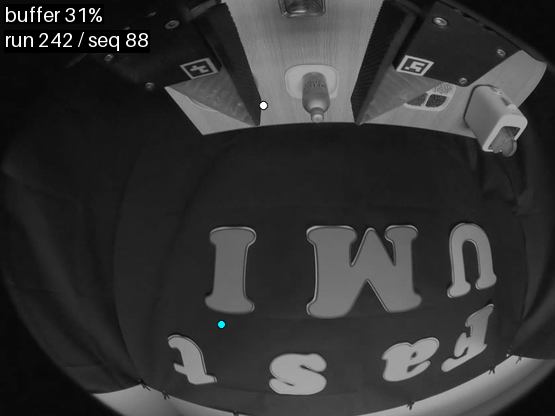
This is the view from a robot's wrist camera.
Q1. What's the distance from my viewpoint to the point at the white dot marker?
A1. 58.2 cm

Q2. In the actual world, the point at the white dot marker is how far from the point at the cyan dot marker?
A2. 79.4 cm

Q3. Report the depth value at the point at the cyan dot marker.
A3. 59.3 cm

